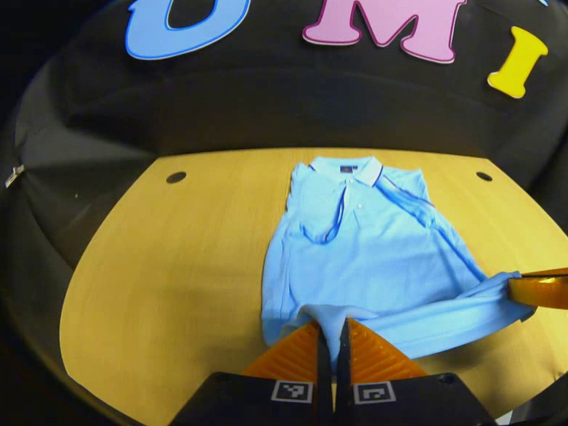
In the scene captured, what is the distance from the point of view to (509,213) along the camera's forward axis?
34.4 centimetres

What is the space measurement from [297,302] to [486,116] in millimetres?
693

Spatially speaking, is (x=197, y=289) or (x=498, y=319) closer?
(x=498, y=319)

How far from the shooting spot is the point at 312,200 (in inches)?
16.35

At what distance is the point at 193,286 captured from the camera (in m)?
0.303

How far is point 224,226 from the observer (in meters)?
0.391

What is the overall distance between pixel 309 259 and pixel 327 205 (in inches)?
5.10

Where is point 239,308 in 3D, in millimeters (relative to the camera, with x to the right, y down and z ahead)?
(-62, 136, 273)

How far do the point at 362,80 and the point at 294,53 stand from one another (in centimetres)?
16.1

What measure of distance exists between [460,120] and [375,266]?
512 millimetres

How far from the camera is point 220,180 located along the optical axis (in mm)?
503

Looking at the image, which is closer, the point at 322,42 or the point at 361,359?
the point at 361,359

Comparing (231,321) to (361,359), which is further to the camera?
(231,321)

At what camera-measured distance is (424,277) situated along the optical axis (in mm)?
270

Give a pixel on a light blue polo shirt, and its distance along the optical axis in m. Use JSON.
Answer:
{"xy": [368, 242], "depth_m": 0.332}

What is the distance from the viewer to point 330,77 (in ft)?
1.343

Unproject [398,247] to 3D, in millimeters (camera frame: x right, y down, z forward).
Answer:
(170, 60, 317)

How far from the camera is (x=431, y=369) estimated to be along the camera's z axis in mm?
168

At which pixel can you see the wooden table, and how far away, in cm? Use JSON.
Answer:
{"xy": [163, 278], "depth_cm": 31.4}
